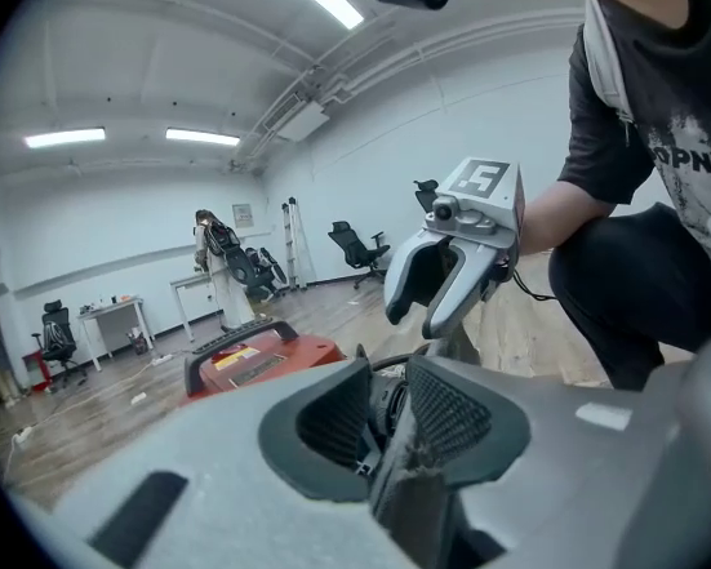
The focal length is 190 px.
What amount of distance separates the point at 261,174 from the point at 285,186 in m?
1.15

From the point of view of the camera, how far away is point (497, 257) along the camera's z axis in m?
0.15

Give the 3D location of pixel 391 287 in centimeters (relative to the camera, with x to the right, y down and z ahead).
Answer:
(3.1, 0.2, 16.6)

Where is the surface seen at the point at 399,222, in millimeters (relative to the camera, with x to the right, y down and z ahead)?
(639, -917, 2717)

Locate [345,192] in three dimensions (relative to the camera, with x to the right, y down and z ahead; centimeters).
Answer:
(-20.6, -156.4, 312.1)

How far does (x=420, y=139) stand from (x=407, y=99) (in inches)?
27.53

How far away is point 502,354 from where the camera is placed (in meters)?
0.62

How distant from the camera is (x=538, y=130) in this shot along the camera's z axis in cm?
122.1

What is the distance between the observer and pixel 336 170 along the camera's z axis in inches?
122.01

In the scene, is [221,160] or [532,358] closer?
[532,358]

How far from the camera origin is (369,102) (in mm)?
2319

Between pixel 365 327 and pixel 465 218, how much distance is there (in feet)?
4.17

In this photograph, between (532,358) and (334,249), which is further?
(334,249)

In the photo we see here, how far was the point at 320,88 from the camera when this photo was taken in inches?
84.59

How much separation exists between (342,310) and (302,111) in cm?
305.5

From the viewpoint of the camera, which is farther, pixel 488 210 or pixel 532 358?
pixel 532 358

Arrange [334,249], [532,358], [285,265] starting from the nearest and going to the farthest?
[532,358]
[334,249]
[285,265]

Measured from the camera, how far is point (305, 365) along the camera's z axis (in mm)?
215

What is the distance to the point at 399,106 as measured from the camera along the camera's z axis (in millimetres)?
2098

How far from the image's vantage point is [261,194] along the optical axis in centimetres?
447.1

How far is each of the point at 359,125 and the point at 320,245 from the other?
2.32 metres

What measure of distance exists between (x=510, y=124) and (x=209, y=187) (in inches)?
215.64

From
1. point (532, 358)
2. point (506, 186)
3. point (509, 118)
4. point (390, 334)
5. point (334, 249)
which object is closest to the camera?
point (506, 186)
